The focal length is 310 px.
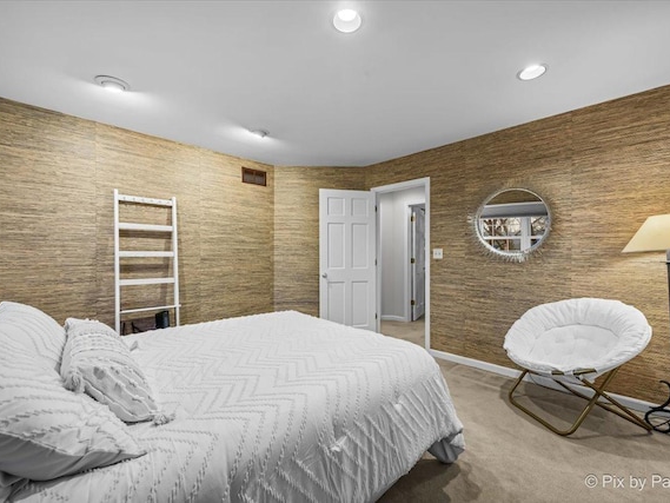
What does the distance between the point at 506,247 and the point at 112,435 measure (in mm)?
3215

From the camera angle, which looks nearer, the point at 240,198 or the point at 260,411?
the point at 260,411

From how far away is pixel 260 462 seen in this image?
977 millimetres

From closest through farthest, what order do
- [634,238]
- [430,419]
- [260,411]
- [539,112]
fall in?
[260,411] < [430,419] < [634,238] < [539,112]

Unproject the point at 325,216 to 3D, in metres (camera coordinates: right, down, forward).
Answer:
(-0.12, -0.47, 4.13)

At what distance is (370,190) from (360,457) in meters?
3.56

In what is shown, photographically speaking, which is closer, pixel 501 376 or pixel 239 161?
pixel 501 376

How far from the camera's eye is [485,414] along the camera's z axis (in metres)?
2.28

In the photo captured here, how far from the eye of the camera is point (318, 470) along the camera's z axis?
3.63 feet

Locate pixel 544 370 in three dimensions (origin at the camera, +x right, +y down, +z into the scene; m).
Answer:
(1.38, 0.78, 1.99)

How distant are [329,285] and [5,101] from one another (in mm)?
3390

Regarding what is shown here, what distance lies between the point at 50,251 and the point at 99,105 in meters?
1.28

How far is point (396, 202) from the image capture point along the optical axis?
5691 millimetres

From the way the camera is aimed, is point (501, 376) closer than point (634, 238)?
No

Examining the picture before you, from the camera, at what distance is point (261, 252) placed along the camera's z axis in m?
4.18

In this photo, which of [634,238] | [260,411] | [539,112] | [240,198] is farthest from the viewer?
[240,198]

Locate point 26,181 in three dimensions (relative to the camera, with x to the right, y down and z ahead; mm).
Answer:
(-2475, -560, 2589)

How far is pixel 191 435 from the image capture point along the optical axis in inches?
37.7

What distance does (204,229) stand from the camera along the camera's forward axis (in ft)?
12.0

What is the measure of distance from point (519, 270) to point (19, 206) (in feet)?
14.2

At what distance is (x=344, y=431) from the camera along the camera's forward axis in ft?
3.96

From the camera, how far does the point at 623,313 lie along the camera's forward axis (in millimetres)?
2136

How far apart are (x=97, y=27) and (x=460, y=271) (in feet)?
11.3
